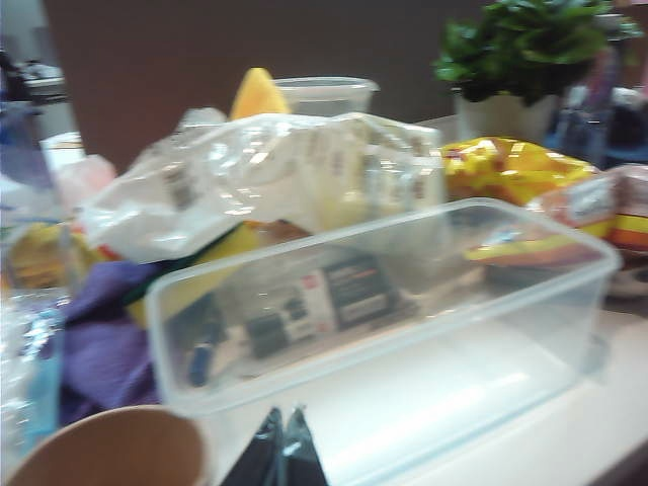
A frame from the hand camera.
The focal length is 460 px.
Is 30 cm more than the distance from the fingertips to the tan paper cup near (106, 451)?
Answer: yep
